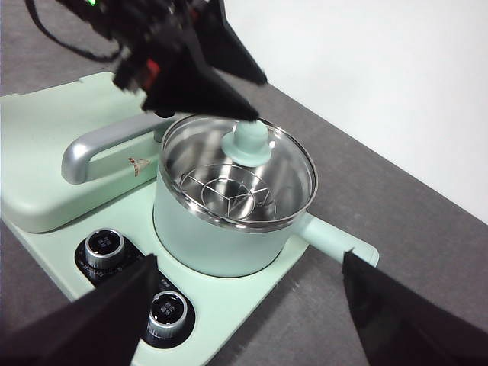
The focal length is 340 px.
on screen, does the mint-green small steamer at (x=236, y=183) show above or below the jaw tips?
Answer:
Above.
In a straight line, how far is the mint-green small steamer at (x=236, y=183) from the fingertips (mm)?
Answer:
277 mm.
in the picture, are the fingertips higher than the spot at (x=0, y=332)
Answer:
Yes.
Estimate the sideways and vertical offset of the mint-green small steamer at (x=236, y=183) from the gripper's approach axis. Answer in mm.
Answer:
16 mm left and 74 mm down.
